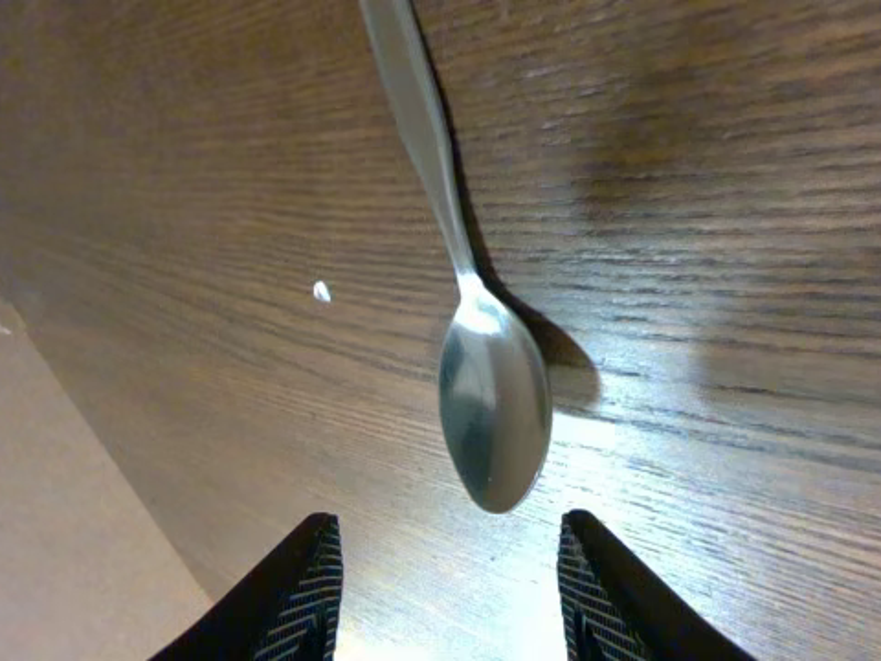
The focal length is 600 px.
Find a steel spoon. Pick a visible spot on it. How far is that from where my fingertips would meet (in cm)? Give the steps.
Where the fingertips would meet: at (449, 543), depth: about 9.5 cm
Steel spoon: at (496, 393), depth: about 11.1 cm
Forward = object depth - fingertip depth = 11.1 - 9.5 = 1.6 cm
Right of the fingertips: about 0.9 cm
Down from the fingertips: about -2.2 cm
Total distance = sqrt(forward^2 + right^2 + down^2) = sqrt(1.6^2 + 0.9^2 + (-2.2)^2) = 2.9 cm
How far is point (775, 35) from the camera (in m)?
0.07
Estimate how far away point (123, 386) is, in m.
0.31
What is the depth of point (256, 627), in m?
0.06
